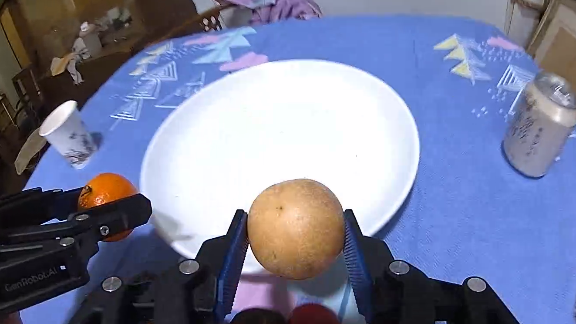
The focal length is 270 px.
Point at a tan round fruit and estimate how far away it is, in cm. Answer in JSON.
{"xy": [296, 229], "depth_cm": 9.9}
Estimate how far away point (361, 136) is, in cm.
25.5
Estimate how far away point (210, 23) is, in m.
1.049
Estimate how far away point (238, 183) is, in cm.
24.0
